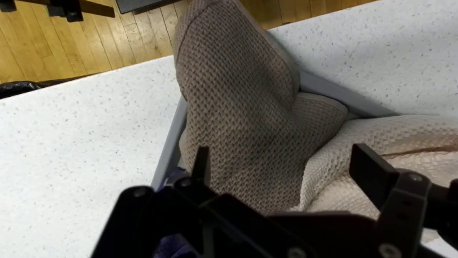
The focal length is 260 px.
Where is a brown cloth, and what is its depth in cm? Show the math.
Position in the image: (264, 124)
Endpoints: (174, 46), (302, 174)
Apparent span = sqrt((302 - 174)^2 + (174 - 46)^2) = 181 px
Actual span ≈ 16.5 cm
Depth = focal length * actual span / apparent span = 260 * 16.5 / 181 = 23.7 cm
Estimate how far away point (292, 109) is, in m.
0.252
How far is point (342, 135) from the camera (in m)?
0.243
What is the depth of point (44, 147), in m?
0.314
